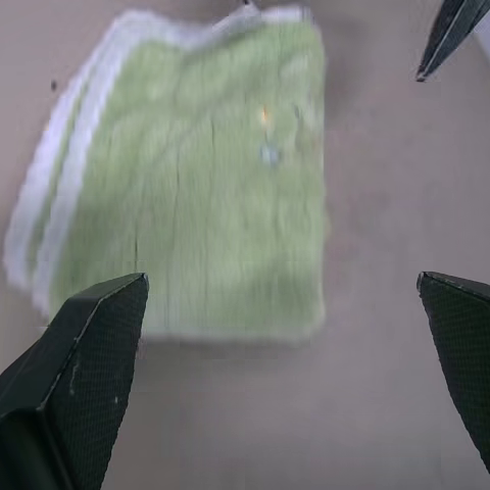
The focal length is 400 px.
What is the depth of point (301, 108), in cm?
22.3
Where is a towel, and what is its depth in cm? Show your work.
Position in the image: (176, 170)
Endpoints: (27, 170), (321, 173)
Apparent span = √((321 − 27)² + (173 − 170)²) = 294 px
Physical span ≈ 14.7 cm
Distance from the camera = focal length × physical span ÷ apparent span = 400 × 14.7 ÷ 294 = 20.0 cm
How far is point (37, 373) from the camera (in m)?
0.06
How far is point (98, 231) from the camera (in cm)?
18.2
